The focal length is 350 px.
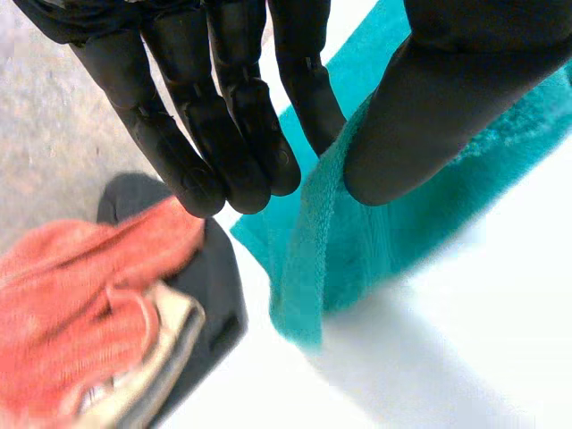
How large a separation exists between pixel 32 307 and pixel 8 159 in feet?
1.093

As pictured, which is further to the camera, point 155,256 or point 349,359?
point 155,256

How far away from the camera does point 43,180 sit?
53.1cm

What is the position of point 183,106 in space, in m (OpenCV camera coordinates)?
(-0.037, -0.039, 0.125)

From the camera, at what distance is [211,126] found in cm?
12.3

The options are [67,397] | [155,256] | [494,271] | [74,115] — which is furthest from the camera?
[74,115]

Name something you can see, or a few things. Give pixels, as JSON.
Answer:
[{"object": "green towel", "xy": [332, 240]}]

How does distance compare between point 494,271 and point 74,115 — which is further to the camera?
point 74,115

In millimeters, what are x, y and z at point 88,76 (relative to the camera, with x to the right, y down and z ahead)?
(-299, -212, 523)

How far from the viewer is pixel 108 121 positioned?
557 millimetres

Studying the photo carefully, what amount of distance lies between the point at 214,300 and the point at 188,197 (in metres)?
0.200

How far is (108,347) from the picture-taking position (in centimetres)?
28.2

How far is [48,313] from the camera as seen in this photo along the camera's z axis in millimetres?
277

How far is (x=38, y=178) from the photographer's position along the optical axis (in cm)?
52.6

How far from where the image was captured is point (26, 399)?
10.60 inches

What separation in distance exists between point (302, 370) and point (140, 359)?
0.136 meters

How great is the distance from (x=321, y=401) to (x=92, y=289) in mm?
215

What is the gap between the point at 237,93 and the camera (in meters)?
0.133
